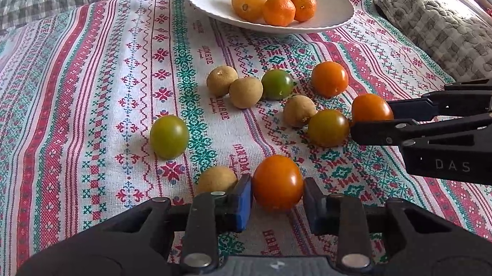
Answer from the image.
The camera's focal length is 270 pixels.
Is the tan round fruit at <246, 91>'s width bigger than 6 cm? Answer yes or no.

No.

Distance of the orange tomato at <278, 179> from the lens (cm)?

14 cm.

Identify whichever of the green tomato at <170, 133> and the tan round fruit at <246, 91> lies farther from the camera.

The tan round fruit.

